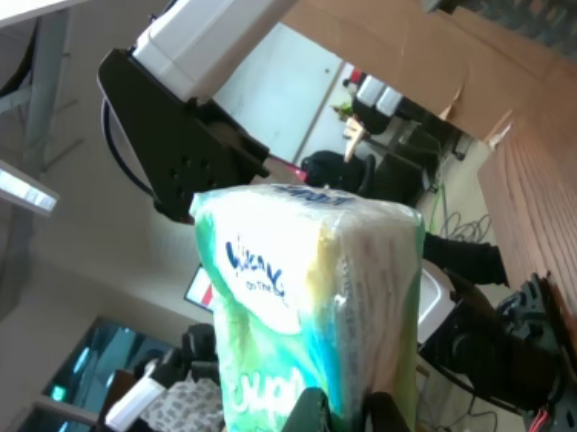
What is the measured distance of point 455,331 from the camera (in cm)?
41.5

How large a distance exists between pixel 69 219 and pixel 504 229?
526.5 cm

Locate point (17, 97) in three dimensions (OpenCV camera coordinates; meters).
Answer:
(-2.051, -0.908, 4.184)

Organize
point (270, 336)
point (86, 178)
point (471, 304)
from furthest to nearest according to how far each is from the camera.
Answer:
1. point (86, 178)
2. point (471, 304)
3. point (270, 336)

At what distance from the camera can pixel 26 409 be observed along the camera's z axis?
4.936 m

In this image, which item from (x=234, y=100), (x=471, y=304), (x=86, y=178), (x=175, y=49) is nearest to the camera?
(x=175, y=49)

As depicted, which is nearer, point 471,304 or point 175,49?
point 175,49

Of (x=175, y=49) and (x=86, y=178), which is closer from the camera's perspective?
(x=175, y=49)

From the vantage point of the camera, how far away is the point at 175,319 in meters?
5.542

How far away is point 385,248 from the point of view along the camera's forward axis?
0.094 metres

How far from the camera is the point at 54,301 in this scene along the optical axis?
566.6cm

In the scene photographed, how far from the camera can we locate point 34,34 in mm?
4130

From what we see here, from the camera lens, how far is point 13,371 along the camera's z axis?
509.8 centimetres

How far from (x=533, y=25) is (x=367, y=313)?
21.36 inches

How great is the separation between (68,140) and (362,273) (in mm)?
5357

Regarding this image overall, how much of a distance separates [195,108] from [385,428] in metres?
0.323

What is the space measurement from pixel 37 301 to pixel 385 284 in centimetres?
618.2

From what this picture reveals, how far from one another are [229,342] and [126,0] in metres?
4.736

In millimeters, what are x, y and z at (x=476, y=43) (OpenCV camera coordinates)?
(340, -313, 871)

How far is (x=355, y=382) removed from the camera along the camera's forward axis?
3.48 inches

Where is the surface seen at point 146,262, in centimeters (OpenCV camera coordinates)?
(-143.5, 48.9, 538.7)

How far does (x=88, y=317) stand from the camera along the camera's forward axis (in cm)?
564.4

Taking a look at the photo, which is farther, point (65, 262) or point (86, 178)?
point (65, 262)
